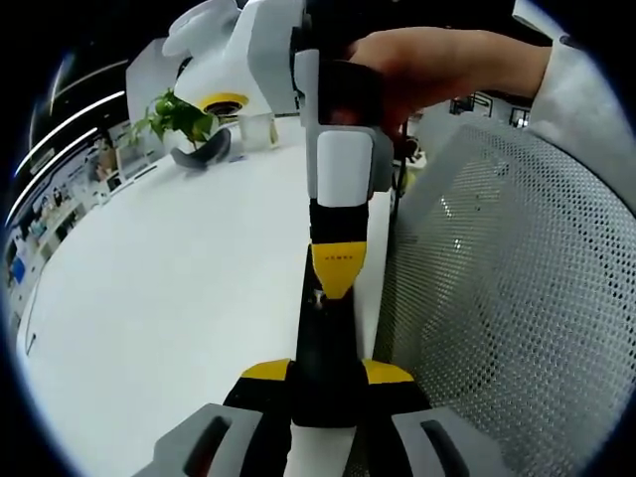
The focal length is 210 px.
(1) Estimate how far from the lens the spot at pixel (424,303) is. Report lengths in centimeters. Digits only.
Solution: 14.6
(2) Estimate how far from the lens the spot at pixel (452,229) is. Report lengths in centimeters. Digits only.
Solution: 14.8
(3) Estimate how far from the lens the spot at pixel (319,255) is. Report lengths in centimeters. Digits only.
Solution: 10.2
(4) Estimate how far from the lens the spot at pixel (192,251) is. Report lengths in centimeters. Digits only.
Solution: 20.9
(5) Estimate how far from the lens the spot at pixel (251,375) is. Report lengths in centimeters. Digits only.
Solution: 8.0
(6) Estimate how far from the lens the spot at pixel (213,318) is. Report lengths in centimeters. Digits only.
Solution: 14.9
